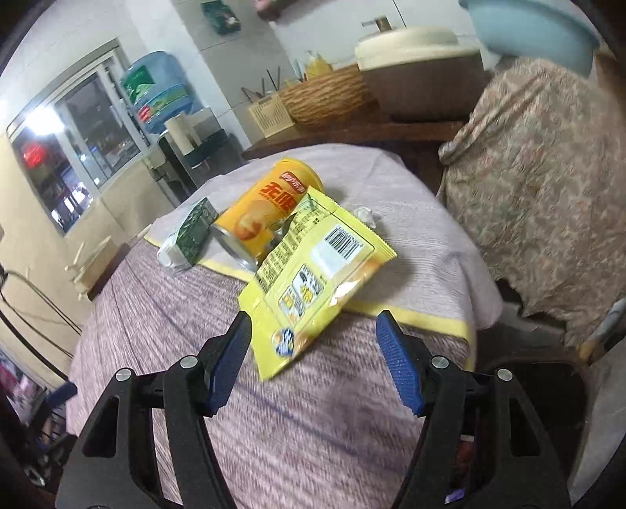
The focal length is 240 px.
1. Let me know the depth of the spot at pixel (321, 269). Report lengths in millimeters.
161
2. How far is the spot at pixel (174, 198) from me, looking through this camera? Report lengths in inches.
44.6
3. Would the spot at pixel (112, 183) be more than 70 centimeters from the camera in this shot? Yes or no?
Yes
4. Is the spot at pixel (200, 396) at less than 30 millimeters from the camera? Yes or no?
No
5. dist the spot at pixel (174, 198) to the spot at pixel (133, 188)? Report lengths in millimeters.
253
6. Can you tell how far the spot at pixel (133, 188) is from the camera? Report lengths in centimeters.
95.8
